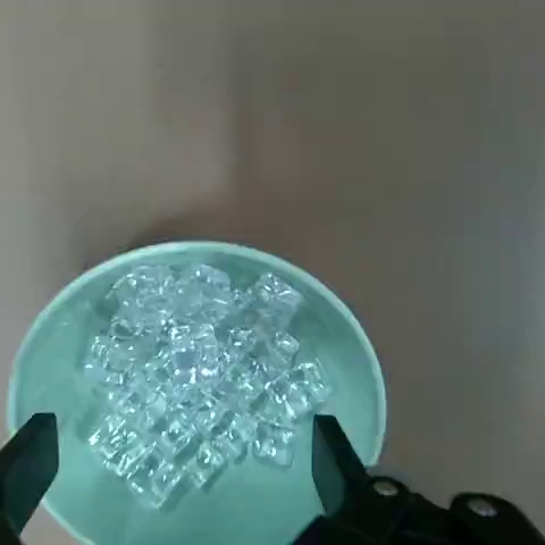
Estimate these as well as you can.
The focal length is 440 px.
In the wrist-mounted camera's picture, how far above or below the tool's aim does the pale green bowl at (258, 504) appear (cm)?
down by 5.1 cm
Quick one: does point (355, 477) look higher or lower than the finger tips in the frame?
lower
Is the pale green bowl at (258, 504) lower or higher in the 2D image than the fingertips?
lower
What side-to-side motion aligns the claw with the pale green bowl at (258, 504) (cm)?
right by 2.8 cm
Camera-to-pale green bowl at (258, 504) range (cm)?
19.0 cm
